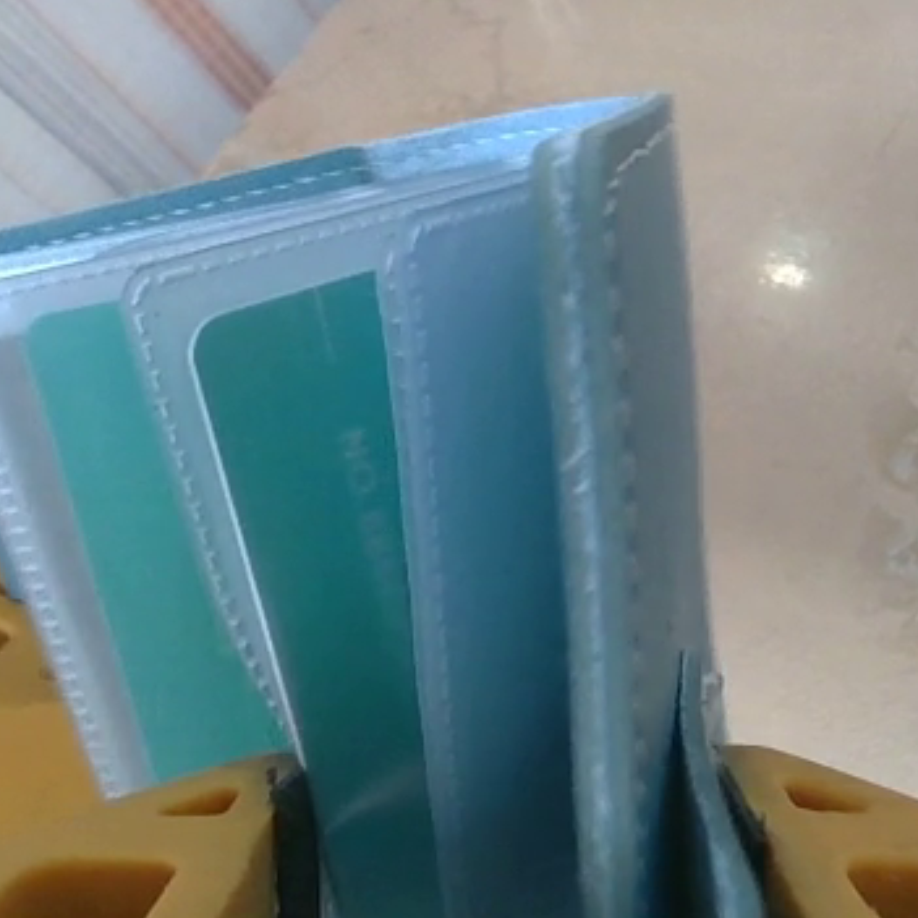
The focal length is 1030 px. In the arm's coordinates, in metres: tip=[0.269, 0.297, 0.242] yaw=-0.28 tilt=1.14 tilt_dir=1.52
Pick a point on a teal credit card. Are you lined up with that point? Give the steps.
Teal credit card: at (307, 513)
Spot straight below the gripper: (513, 796)
Error right in the image: about -0.004 m
Error up in the image: about 0.015 m
Image right, in the arm's axes = (cos(yaw), sin(yaw)) = (cos(-0.28), sin(-0.28)) = (0.961, -0.276)
Image up, in the arm's axes = (-sin(yaw), cos(yaw)) = (0.276, 0.961)
Move = error right * image right + error up * image up = -0.004 * (0.961, -0.276) + 0.015 * (0.276, 0.961) = (0.000, 0.016) m
Target = tip + move = (0.269, 0.297) + (0.000, 0.016) = (0.269, 0.313) m
Distance to move = sqrt(0.000^2 + 0.016^2) = 0.016 m
Lined up (within 0.02 m)? 0.016 < 0.02, so yes
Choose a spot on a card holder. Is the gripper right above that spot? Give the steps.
Card holder: at (592, 485)
Spot straight below the gripper: (513, 796)
Error right in the image: about 0.020 m
Error up in the image: about 0.012 m
Image right, in the arm's axes = (cos(yaw), sin(yaw)) = (cos(-0.28), sin(-0.28)) = (0.961, -0.276)
Image up, in the arm's axes = (-sin(yaw), cos(yaw)) = (0.276, 0.961)
Move = error right * image right + error up * image up = 0.020 * (0.961, -0.276) + 0.012 * (0.276, 0.961) = (0.023, 0.006) m
Target = tip + move = (0.269, 0.297) + (0.023, 0.006) = (0.292, 0.303) m
Distance to move = sqrt(0.023^2 + 0.006^2) = 0.024 m
Lined up (within 0.02 m)? 0.024 >= 0.02, so no
